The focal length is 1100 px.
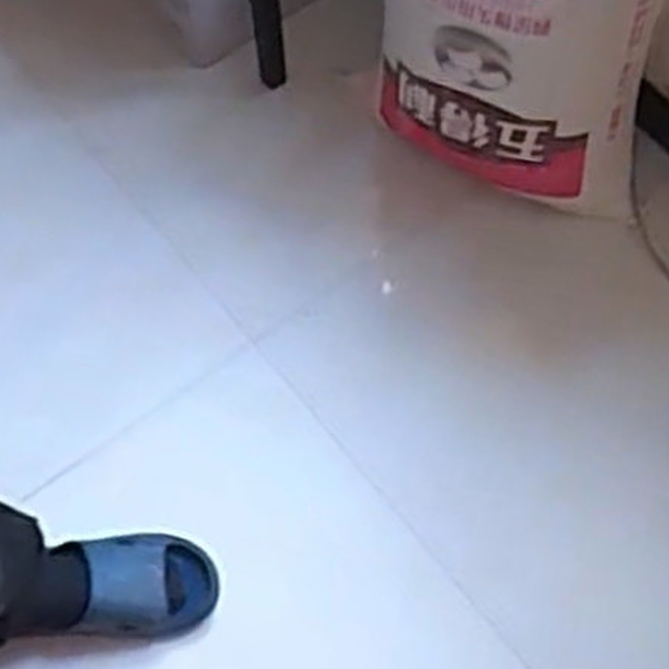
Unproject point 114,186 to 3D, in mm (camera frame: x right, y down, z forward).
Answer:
(-337, -227, 1707)

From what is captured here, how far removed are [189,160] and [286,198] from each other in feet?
0.569

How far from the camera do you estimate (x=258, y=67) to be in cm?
165.6

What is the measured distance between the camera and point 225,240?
5.392ft

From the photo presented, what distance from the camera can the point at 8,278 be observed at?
1.764m

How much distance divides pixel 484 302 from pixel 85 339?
0.604m

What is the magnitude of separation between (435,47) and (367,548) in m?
0.661

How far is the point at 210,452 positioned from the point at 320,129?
51.2cm

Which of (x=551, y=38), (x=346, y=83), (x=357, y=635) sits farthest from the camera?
(x=346, y=83)

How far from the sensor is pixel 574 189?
151.7cm

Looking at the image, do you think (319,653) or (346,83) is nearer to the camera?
(319,653)

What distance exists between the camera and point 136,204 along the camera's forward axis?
1.684 metres

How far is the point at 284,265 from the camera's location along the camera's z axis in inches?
62.50

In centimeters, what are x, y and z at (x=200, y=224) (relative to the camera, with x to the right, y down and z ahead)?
(-20.0, -16.5, 165.8)

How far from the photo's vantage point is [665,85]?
1526 millimetres

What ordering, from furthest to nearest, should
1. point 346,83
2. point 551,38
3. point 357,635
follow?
1. point 346,83
2. point 357,635
3. point 551,38

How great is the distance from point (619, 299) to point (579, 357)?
0.339 feet

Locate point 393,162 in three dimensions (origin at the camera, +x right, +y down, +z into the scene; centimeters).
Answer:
(8.7, -25.4, 161.5)

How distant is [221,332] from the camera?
1.564m

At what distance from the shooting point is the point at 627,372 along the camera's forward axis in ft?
5.261

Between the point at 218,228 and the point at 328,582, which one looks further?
the point at 218,228

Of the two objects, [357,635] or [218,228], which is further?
[218,228]

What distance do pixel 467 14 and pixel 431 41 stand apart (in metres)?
0.087
